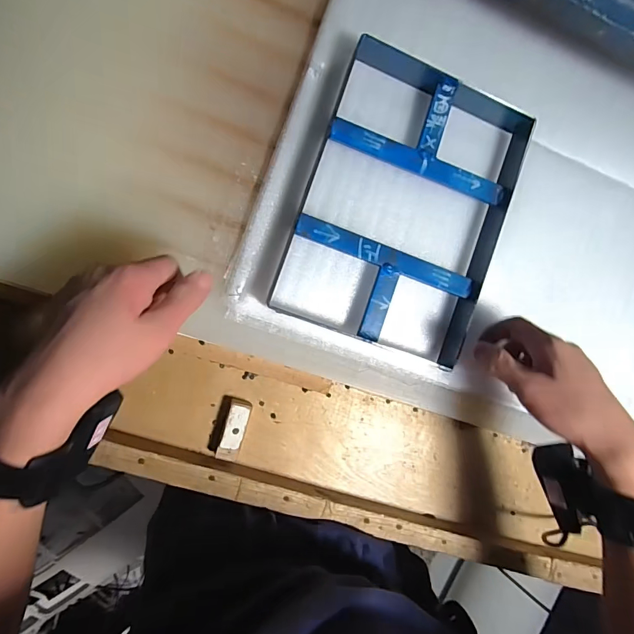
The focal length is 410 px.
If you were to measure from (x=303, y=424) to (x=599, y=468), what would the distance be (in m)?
0.256

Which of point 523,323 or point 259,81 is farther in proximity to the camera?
point 259,81

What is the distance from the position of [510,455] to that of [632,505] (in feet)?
0.641

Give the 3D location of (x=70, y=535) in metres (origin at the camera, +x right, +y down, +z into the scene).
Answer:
(-0.446, 0.395, 0.734)

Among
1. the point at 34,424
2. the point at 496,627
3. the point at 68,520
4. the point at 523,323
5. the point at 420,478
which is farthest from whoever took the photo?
the point at 496,627

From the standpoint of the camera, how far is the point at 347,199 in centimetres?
39.8

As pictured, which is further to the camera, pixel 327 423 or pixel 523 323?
pixel 327 423

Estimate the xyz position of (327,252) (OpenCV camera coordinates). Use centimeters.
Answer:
(1.1, -6.3, 39.5)

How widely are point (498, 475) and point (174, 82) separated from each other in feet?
1.781

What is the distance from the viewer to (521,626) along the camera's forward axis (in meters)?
1.219

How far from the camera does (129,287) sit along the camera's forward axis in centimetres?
26.8

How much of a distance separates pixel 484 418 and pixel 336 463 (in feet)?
0.585

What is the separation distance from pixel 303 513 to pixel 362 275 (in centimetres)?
23.9

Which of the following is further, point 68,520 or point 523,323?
point 68,520

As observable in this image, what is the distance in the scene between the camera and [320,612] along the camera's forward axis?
0.276 m

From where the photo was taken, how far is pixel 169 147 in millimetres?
384

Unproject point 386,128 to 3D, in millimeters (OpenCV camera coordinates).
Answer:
(68, -187, 402)

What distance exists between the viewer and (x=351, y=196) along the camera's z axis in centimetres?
39.9

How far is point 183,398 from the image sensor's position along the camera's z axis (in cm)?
40.8

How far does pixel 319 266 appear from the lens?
395 millimetres

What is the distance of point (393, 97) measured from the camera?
407 millimetres

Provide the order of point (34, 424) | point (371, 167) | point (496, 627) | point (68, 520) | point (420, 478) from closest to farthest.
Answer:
point (34, 424) → point (371, 167) → point (420, 478) → point (68, 520) → point (496, 627)

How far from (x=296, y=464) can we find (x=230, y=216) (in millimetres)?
261
